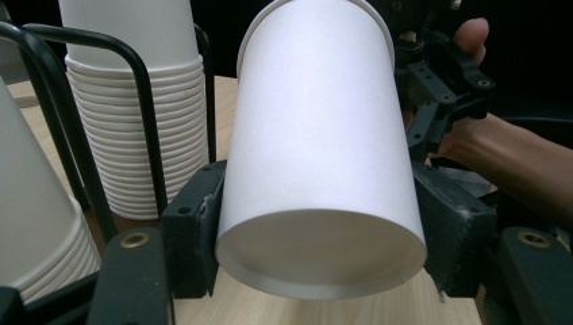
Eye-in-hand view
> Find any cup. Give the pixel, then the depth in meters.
x=318, y=168, 0.063m
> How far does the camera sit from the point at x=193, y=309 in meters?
Its depth is about 0.159m.
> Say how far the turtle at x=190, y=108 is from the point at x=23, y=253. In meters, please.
There isn't a turtle in this view.
